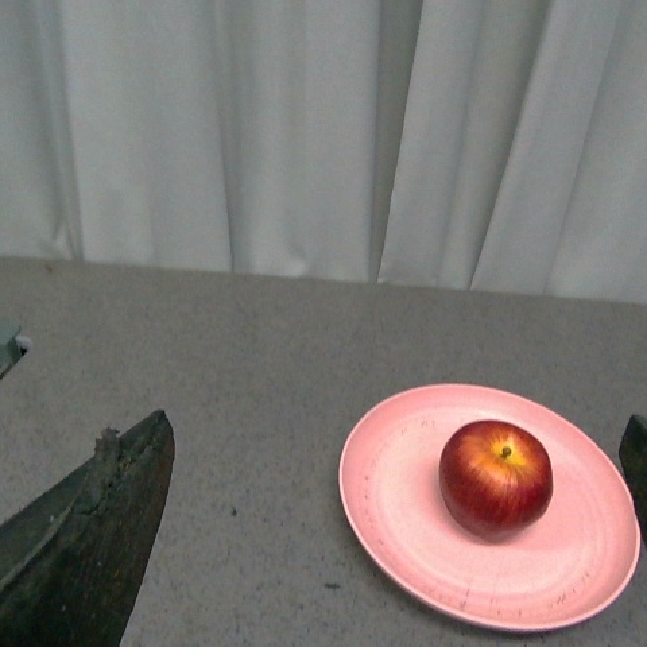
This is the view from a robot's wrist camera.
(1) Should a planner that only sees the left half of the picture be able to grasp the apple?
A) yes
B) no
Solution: B
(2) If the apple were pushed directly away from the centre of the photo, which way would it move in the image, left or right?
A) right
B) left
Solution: A
